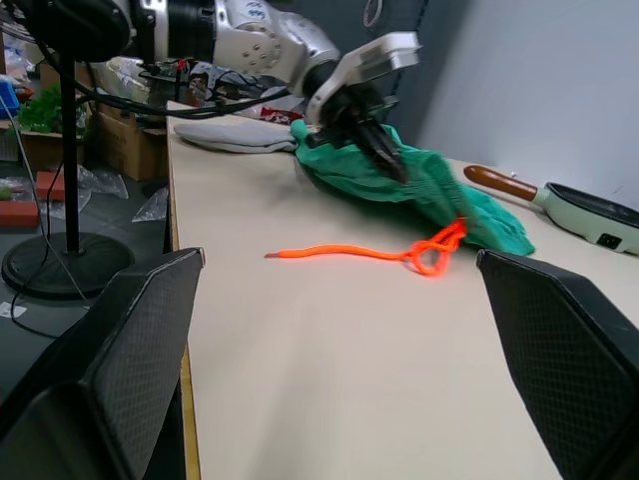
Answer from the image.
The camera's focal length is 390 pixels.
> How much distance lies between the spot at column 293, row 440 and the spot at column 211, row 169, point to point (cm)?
Around 34.1 cm.
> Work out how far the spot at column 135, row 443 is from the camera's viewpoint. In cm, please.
I'd estimate 6.2 cm.
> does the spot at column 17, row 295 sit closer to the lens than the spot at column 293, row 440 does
No
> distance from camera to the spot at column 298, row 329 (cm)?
Roughly 23.3 cm.
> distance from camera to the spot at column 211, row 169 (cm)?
About 44.4 cm from the camera.
